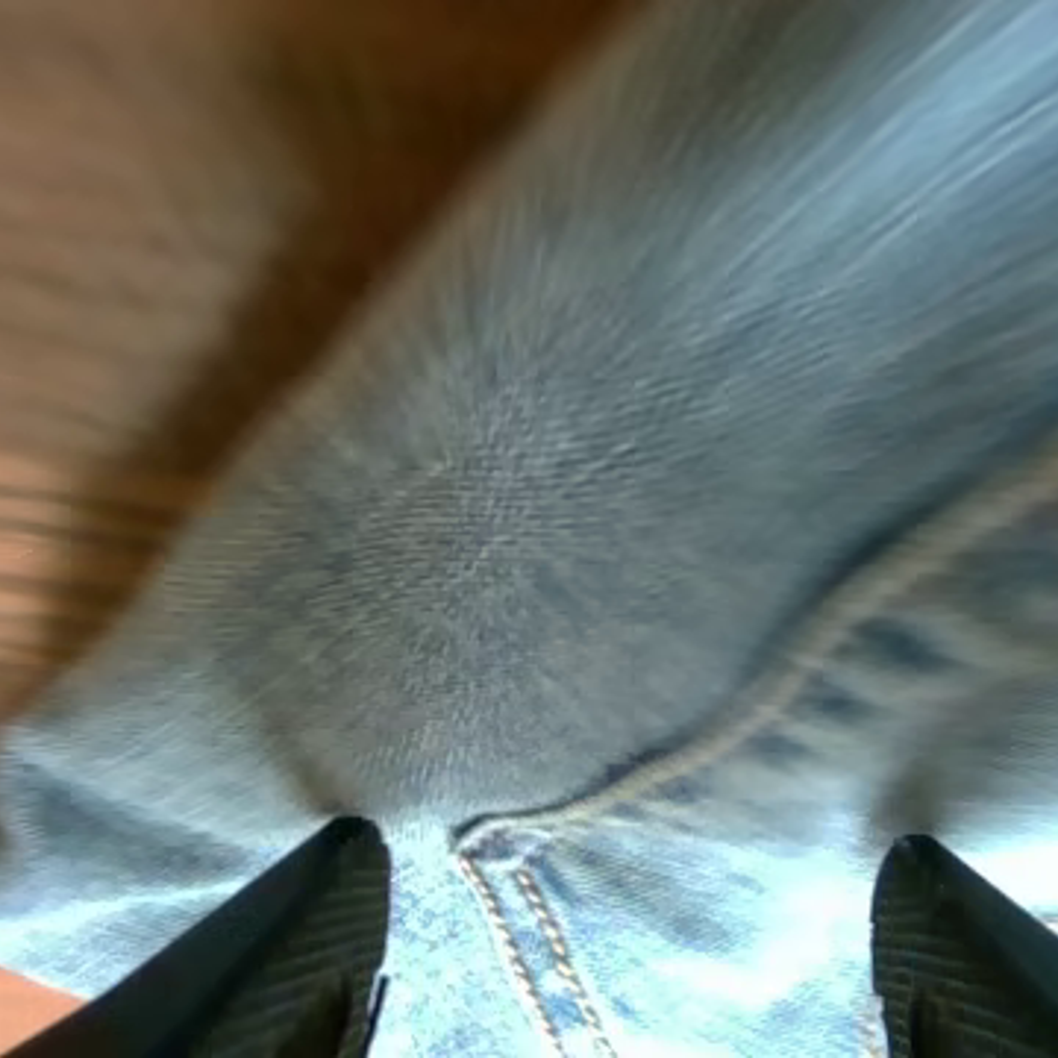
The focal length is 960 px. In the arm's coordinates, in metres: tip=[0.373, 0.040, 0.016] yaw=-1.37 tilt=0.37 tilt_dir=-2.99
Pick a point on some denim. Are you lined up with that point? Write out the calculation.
Denim: pixel (918, 459)
Spot straight below the gripper: (633, 707)
Error right in the picture ≈ 0.025 m
Error up in the picture ≈ 0.037 m
Picture right, in the arm's axes = (cos(yaw), sin(yaw)) = (cos(-1.37), sin(-1.37)) = (0.199, -0.980)
Picture up, in the arm's axes = (-sin(yaw), cos(yaw)) = (0.980, 0.199)
Move = error right × picture right + error up × picture up = 0.025 × (0.199, -0.980) + 0.037 × (0.980, 0.199) = (0.041, -0.017) m
Goal = tip + move = (0.373, 0.040) + (0.041, -0.017) = (0.414, 0.023) m
Distance to move = √(0.041² + (-0.017)²) = 0.044 m
Lined up (within 0.02 m)? 0.044 ≥ 0.02, so no
